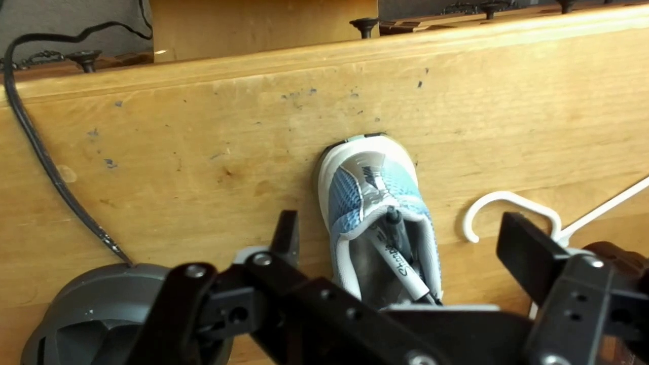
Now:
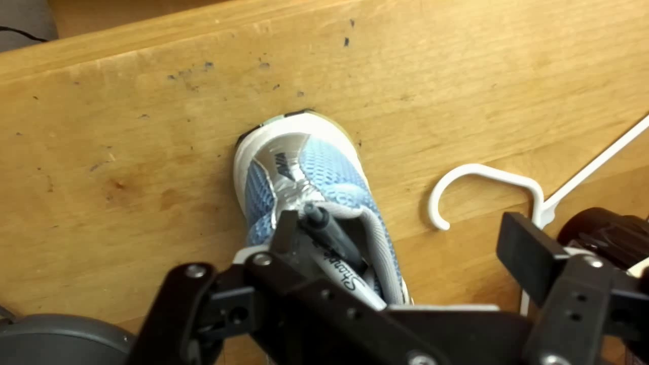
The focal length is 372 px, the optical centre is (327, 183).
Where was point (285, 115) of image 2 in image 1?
[365, 135]
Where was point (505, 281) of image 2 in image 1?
[518, 293]
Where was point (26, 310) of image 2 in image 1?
[139, 259]
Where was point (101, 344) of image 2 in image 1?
hidden
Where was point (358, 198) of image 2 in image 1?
[422, 207]
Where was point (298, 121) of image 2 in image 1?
[376, 142]
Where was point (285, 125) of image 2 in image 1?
[366, 144]
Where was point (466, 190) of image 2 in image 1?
[496, 212]
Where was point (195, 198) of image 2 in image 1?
[282, 190]
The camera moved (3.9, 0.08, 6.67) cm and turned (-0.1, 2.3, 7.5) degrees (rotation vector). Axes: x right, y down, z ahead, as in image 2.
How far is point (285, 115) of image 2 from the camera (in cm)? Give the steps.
In image 1: (365, 135)
Lens distortion: small
Corrected for the turn = (365, 135) rotated by (0.1, -2.3, -7.5) degrees = (343, 131)
Disparity in x = 343 - 285 = 58 px
Pixels from centre = 343 - 327 = 16 px
Depth = (focal length * move right - pixels from centre * move ahead) / disparity = (372 * 3.9 - 16 * 6.67) / 58 = (1450.8 - 106.72) / 58 = 1344.08 / 58 = 23.2 cm
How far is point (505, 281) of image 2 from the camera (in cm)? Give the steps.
In image 1: (518, 293)
Lens distortion: small
Corrected for the turn = (518, 293) rotated by (0.1, -2.3, -7.5) degrees = (512, 266)
Disparity in y = 266 - 281 = -15 px
Pixels from centre = 266 - 183 = 83 px
Depth = (focal length * move down - pixels from centre * move ahead) / disparity = (372 * 0.08 - 83 * 6.67) / (-15) = (29.76 - 553.61) / (-15) = -523.85 / (-15) = 34.9 cm
